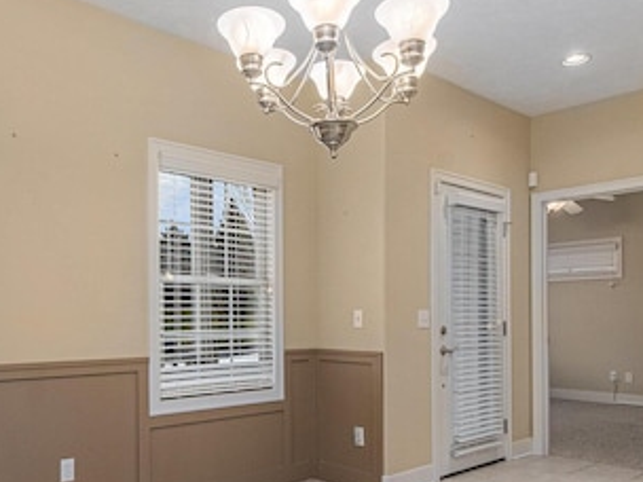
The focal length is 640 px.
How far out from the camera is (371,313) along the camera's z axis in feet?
13.9

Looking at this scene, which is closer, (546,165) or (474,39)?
(474,39)

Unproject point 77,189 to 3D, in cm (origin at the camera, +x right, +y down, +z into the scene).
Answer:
(-130, -27, 333)

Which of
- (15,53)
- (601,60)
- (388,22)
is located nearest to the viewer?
(388,22)

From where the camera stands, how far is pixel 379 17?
7.33 feet

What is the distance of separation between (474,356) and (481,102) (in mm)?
1933

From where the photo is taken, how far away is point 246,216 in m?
4.20

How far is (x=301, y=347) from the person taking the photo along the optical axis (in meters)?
4.44

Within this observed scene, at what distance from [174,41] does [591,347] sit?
22.8 ft

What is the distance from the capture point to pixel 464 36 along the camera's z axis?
13.3 feet

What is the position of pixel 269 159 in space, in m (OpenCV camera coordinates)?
(-0.36, -0.53, 4.35)

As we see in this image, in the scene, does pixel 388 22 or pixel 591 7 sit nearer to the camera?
pixel 388 22

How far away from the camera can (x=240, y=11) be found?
2.19 metres

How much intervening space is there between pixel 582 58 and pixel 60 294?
3.56 metres

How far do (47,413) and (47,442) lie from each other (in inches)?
6.0

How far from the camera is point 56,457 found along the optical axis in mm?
3119

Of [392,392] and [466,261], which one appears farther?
[466,261]

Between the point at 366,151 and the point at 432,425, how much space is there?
1.93 meters

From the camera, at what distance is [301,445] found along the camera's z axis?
436 cm

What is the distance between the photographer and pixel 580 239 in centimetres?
879

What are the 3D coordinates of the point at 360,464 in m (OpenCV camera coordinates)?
(0.25, 1.48, 4.18)

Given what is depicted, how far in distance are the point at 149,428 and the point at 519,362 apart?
317 cm

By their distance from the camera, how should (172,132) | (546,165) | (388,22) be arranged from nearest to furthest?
(388,22) → (172,132) → (546,165)
